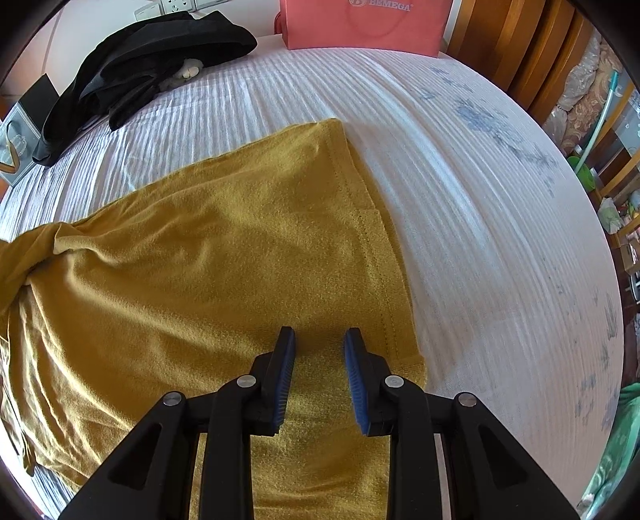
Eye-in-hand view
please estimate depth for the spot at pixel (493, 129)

The camera sees the spot at pixel (493, 129) at a depth of 0.203 m.

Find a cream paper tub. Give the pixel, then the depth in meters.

This photo doesn't show any cream paper tub.

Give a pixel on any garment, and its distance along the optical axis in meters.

(224, 248), 0.136 m

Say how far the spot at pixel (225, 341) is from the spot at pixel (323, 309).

The distance of the spot at pixel (225, 341) from the spot at pixel (323, 309) is about 0.054 m.

